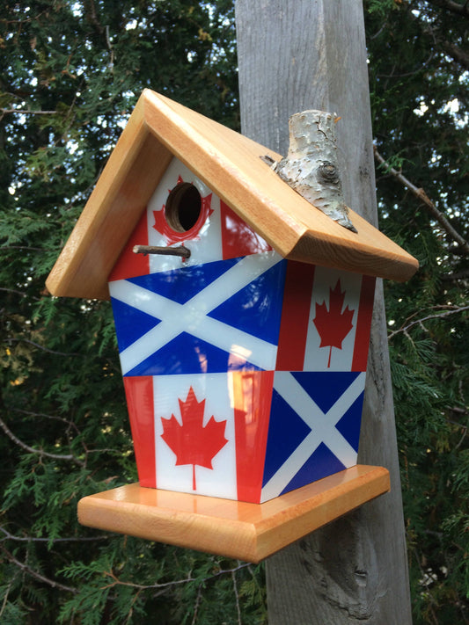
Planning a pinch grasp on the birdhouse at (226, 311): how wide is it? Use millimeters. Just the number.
177
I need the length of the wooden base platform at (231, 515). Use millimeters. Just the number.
170
